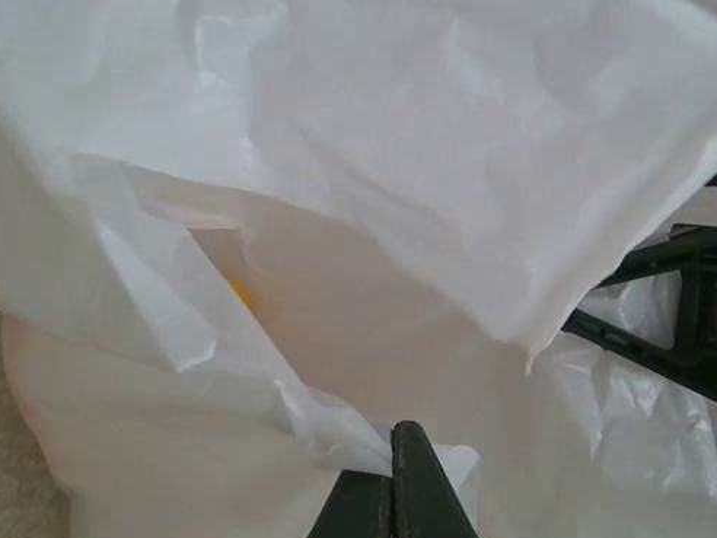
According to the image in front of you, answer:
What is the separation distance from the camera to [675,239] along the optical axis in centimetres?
21.9

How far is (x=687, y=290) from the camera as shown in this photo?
221mm

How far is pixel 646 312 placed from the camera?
0.228 metres

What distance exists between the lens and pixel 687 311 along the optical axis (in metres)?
0.220

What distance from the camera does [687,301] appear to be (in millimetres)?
220

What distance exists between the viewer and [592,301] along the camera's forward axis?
0.230 metres

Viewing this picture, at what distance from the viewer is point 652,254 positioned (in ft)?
0.726
